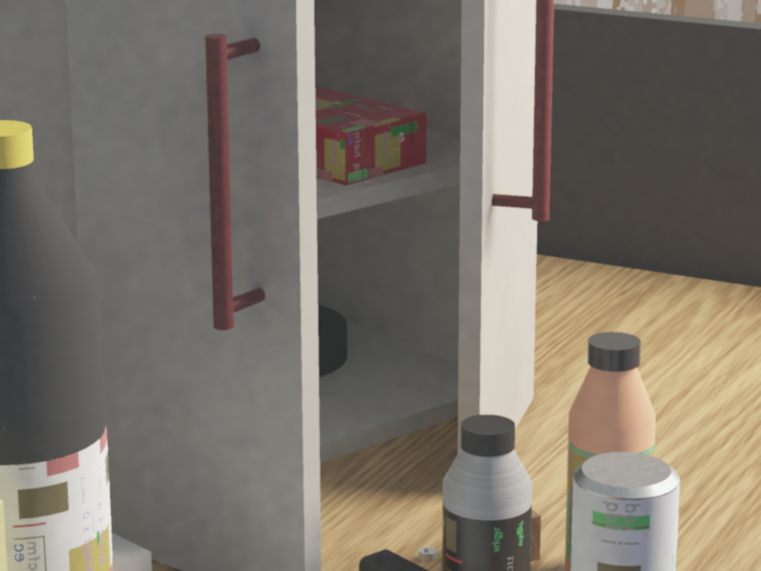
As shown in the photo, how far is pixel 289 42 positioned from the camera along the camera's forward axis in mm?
1170

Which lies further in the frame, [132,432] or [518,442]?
[518,442]

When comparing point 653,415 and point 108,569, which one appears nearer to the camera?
point 108,569

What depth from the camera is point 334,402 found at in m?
1.551

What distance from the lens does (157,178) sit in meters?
1.256

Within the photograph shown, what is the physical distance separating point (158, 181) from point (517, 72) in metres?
0.288

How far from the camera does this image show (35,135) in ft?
4.383

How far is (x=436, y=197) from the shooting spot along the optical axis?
1599 mm

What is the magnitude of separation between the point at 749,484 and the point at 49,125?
0.499m

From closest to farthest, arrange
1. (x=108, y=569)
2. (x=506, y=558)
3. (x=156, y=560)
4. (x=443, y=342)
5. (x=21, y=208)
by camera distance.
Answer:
(x=21, y=208), (x=108, y=569), (x=506, y=558), (x=156, y=560), (x=443, y=342)

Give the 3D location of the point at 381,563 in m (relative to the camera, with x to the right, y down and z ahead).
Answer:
(0.001, 0.156, 1.268)

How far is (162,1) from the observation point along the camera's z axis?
121.9 centimetres

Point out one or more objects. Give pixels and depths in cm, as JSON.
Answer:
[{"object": "bottle", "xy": [487, 500], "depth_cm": 123.5}]

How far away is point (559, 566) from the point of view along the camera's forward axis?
1338 mm

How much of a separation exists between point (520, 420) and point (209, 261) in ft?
1.230

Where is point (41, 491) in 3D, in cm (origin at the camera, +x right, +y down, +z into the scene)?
(-16.5, 10.0, 110.1)

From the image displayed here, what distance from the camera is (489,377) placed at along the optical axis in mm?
1433

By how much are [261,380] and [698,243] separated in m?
0.673
